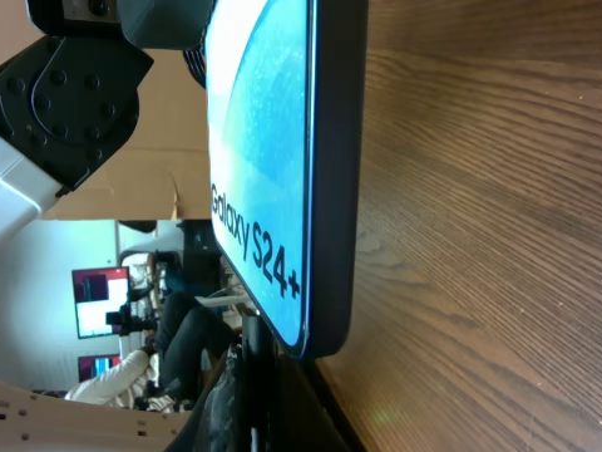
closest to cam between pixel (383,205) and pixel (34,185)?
pixel (34,185)
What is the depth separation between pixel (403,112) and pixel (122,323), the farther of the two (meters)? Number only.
1.850
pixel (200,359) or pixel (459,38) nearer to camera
pixel (459,38)
